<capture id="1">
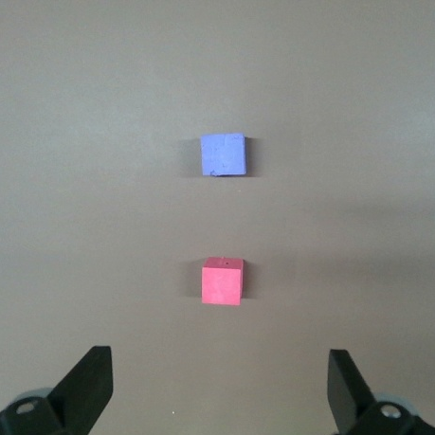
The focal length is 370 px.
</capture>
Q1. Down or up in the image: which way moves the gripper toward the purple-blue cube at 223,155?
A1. up

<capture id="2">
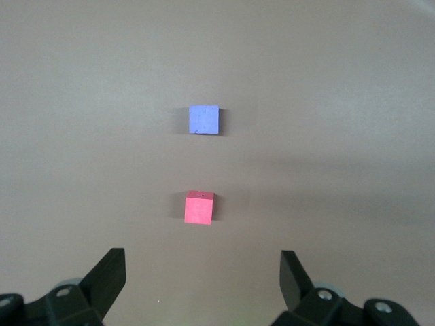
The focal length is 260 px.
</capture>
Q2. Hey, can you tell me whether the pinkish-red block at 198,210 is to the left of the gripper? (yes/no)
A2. yes

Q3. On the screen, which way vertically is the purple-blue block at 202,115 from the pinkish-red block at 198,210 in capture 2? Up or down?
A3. up

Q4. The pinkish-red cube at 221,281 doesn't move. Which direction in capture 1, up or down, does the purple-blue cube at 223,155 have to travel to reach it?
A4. down

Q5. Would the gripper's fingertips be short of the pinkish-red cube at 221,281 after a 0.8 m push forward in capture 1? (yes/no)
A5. no

